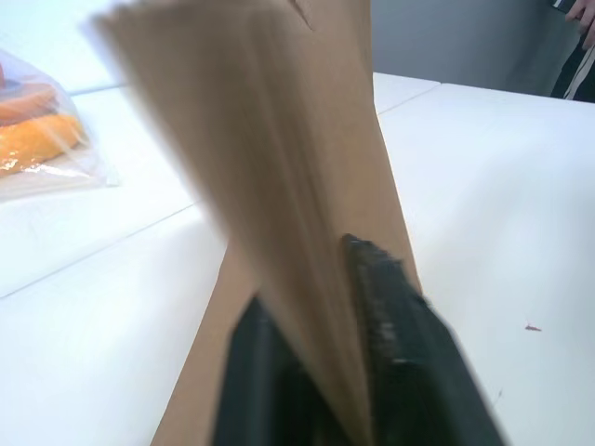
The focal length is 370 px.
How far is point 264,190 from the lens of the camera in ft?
0.198

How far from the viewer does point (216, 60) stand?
5.1cm

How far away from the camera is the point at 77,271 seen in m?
0.244

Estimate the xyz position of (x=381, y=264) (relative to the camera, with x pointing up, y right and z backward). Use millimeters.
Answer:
(-8, 17, -74)

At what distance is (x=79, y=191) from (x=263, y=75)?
0.337m

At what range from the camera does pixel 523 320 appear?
222 mm

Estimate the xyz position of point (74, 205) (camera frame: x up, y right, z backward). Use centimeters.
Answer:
(1.6, -19.2, -31.3)

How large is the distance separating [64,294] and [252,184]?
0.225m

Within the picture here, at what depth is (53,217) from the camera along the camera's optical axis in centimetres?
30.1

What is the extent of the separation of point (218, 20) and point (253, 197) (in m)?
0.026

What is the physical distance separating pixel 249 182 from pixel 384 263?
3.3 centimetres

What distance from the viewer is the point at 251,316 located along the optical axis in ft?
0.233

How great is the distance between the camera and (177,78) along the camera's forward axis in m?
0.051

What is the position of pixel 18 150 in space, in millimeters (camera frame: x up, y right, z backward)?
(75, -282, -365)

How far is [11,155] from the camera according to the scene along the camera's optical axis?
1.185 feet

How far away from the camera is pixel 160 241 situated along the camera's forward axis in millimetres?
275
